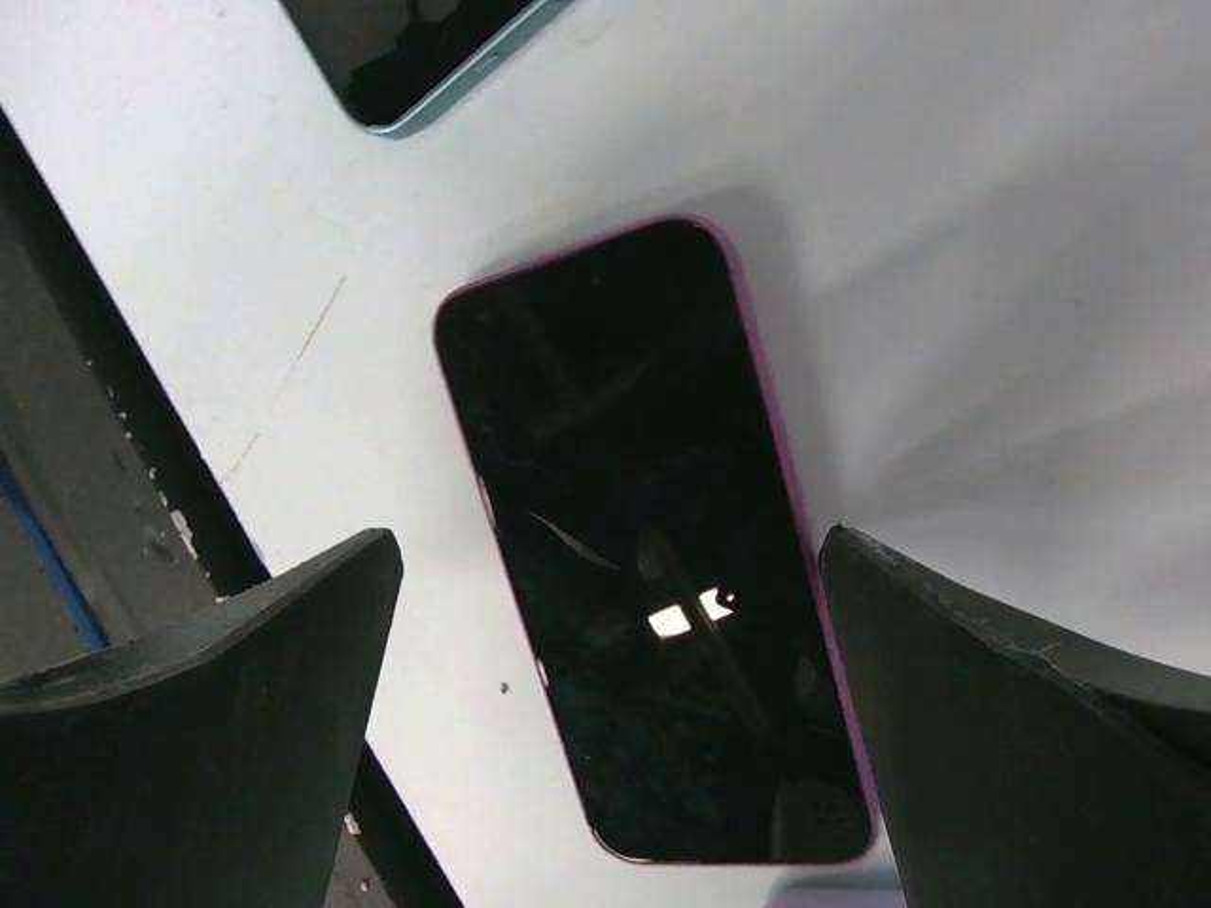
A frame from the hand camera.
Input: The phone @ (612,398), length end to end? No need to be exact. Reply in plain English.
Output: The overall length of the phone @ (612,398) works out to 0.14 metres.
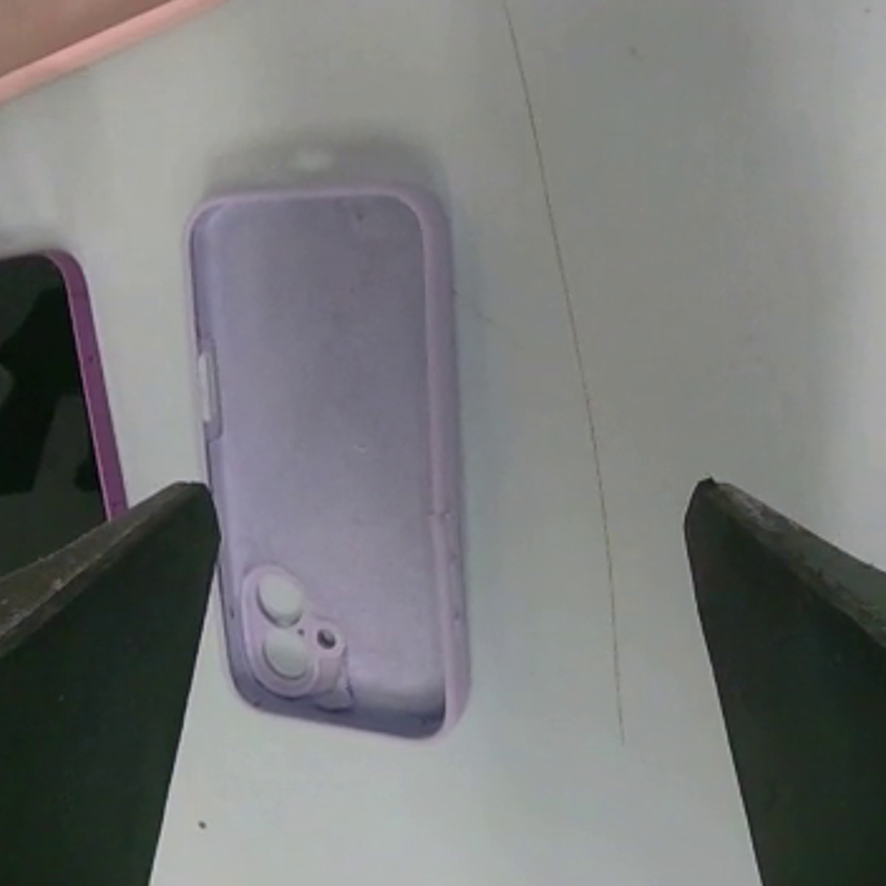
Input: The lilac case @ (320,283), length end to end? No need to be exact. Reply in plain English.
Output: The overall length of the lilac case @ (320,283) works out to 0.15 metres.
